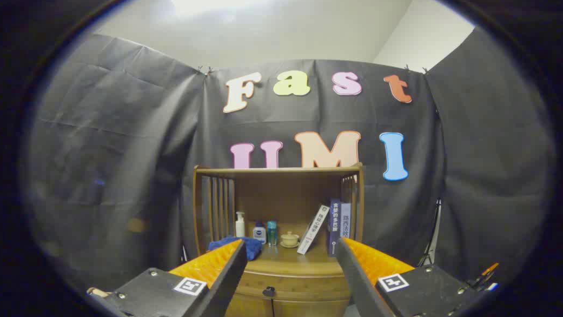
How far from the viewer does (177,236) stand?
776mm

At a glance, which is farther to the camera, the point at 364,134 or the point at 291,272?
the point at 364,134

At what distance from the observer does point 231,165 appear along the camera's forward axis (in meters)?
0.963

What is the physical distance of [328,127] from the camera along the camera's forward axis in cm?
92.7

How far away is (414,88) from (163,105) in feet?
5.452

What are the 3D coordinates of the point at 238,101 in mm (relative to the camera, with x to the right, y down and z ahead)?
(-276, -420, 1068)

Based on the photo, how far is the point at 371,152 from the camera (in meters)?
0.858

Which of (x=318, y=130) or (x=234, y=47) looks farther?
(x=234, y=47)

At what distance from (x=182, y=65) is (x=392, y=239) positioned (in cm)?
188.8

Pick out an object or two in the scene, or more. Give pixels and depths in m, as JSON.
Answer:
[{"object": "saucer", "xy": [289, 239], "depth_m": 0.676}, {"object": "white pump bottle", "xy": [239, 224], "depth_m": 0.753}, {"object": "wooden cabinet", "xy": [288, 302], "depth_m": 0.391}, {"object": "white book", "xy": [313, 229], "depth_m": 0.617}, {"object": "counter", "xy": [288, 266], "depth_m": 0.497}, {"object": "small dark-blue bottle", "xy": [259, 232], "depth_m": 0.737}]

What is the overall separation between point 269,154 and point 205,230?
23.74 inches

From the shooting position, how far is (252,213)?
2.749ft

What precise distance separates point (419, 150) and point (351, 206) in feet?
2.208

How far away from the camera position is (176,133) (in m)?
0.896

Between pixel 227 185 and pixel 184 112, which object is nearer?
pixel 227 185

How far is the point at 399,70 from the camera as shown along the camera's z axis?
0.964 m

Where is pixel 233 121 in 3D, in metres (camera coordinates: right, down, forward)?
(-0.289, -0.261, 1.032)

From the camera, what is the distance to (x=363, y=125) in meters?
0.901
